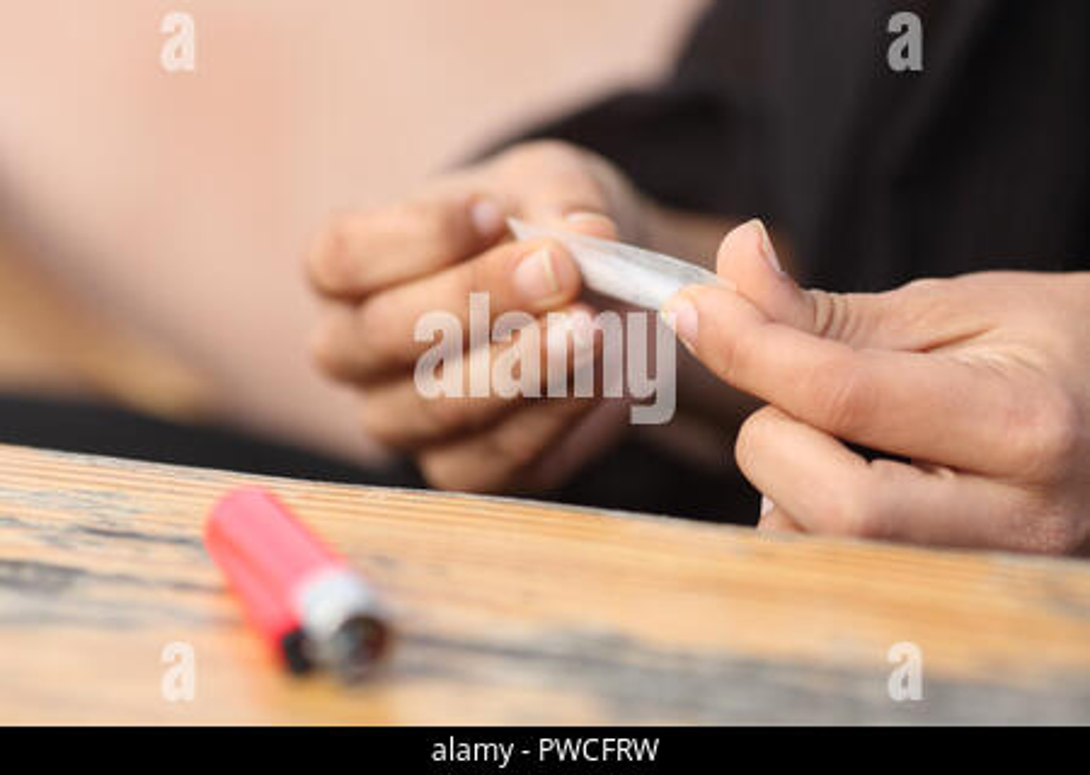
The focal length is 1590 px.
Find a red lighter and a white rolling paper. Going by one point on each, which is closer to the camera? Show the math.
Red lighter: at (294, 587), depth: about 29.0 cm
White rolling paper: at (621, 267), depth: about 42.3 cm
Compare the depths: 29.0 < 42.3
Closer: red lighter
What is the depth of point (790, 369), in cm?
36.6
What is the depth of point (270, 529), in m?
0.31
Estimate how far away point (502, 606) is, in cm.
30.1
